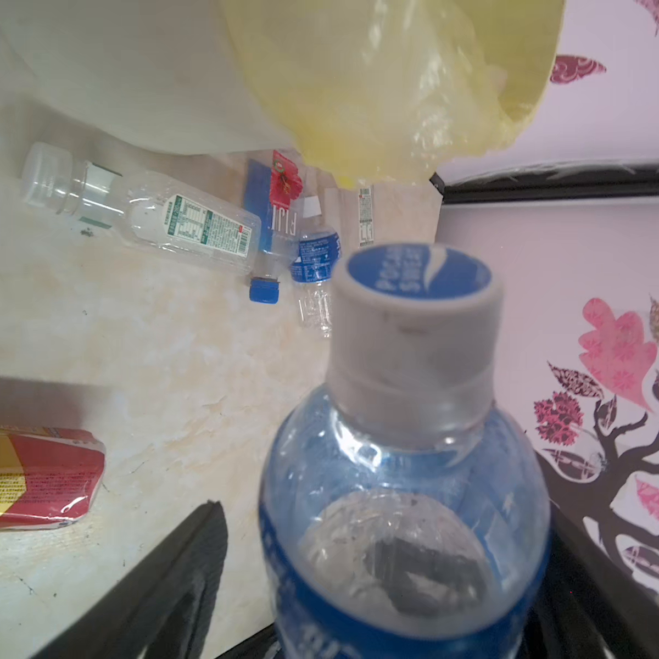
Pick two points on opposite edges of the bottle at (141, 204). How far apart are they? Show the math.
Physical size ≈ 5.7 cm
Edge pixels: (129, 243), (152, 172)
Size in pixels = √((152 - 129)² + (243 - 172)²) = 75 px
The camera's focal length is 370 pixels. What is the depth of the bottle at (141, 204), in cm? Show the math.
Distance = focal length × physical size / size in pixels = 370 × 5.7 / 75 = 28.1 cm
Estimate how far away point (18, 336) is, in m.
0.266
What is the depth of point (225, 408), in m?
0.410
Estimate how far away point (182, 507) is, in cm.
38.3
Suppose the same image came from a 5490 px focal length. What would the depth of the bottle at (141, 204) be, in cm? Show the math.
Distance = focal length × physical size / size in pixels = 5490 × 5.7 / 75 = 417.2 cm
